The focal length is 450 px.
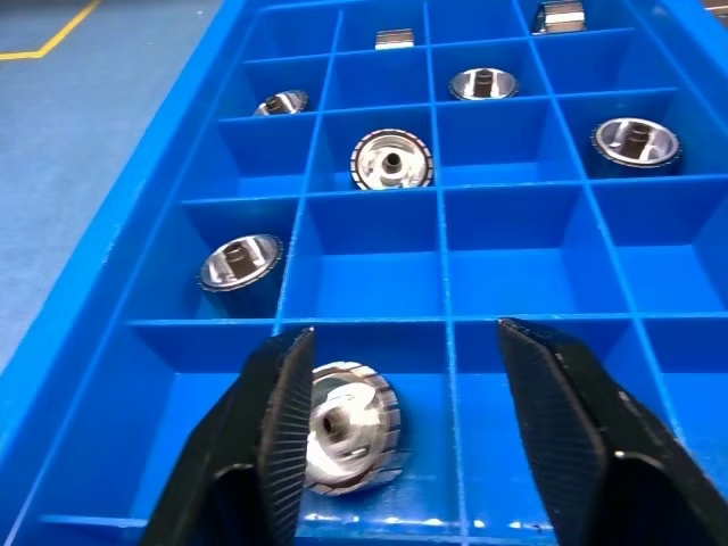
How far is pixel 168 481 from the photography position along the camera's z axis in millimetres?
62

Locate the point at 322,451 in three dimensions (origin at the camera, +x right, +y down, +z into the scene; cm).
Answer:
(-1.2, 4.8, 12.1)

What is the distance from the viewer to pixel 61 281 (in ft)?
0.413

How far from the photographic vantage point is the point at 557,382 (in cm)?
7.3

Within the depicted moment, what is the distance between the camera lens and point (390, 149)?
0.184 m

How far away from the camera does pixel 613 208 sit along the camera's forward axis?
0.527ft

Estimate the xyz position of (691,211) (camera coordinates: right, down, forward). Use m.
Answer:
(0.117, -0.024, 0.158)

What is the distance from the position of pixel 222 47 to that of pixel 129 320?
145 mm

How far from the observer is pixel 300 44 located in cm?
25.9

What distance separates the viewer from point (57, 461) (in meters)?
0.107

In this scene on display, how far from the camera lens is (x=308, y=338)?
10.5 cm

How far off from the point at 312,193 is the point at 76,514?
0.119 metres

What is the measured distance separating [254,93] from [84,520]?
20.4 cm

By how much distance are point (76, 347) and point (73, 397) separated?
0.013 metres

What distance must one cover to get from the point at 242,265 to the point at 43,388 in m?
0.070

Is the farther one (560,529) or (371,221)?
(371,221)

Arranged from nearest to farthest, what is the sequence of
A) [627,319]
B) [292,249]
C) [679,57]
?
[627,319] < [292,249] < [679,57]

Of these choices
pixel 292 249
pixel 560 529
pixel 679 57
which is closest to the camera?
pixel 560 529

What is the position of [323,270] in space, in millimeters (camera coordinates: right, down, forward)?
(-18, -3, 181)

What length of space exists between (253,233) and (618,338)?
0.132 metres

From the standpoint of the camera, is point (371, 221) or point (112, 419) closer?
point (112, 419)

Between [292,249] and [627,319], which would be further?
[292,249]

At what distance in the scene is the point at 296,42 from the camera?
258mm
